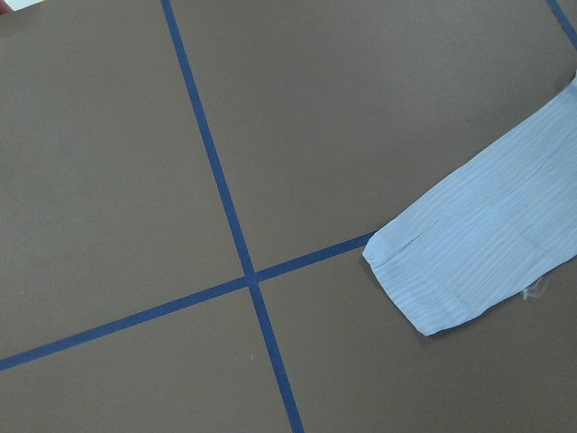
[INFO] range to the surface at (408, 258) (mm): 392
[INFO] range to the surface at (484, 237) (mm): 393
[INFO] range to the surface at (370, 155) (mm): 424
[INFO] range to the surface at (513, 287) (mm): 381
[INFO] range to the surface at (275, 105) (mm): 446
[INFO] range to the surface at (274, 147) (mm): 434
